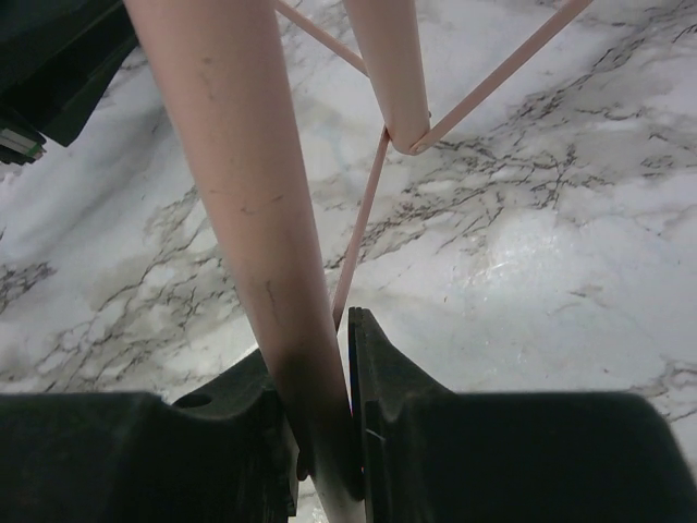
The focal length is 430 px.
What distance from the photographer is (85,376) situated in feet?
0.887

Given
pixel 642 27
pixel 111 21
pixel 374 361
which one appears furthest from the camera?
pixel 642 27

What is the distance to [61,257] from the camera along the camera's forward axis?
0.286 m

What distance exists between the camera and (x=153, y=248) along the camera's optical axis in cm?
27.0

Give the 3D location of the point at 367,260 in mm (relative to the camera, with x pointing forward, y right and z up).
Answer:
(237, 9, 2)

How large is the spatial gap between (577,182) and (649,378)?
0.100m

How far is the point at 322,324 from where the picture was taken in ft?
0.230

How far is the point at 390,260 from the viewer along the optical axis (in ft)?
0.767

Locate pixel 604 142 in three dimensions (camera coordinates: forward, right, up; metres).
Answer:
(0.216, 0.129, 0.062)

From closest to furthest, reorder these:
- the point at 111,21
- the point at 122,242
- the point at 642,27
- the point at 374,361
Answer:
the point at 374,361
the point at 111,21
the point at 642,27
the point at 122,242

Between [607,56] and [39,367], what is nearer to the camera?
[607,56]

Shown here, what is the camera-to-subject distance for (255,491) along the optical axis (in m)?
0.067

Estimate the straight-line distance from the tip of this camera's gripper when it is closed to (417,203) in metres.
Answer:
0.109

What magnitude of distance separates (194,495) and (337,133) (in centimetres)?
22.5

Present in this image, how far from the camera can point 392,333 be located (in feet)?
0.751

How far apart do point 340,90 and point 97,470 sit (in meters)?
0.251

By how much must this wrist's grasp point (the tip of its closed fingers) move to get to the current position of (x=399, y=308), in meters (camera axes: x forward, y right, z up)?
(0.080, 0.031, -0.004)

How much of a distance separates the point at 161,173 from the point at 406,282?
0.174 m

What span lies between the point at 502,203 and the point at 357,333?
0.467 feet

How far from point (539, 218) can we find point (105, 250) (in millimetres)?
266

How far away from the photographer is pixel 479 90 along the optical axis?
231mm

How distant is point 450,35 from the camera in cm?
24.2

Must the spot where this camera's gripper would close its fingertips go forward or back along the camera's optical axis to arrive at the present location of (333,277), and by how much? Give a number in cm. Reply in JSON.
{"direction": "forward", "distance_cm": 9.1}

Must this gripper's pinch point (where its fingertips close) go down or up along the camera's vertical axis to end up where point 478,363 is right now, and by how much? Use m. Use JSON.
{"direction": "down", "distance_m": 0.031}

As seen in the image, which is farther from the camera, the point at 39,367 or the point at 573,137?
the point at 39,367

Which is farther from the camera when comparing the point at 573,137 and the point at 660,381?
the point at 573,137

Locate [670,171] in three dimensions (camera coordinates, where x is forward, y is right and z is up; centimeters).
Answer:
(20.7, 15.6, 4.6)
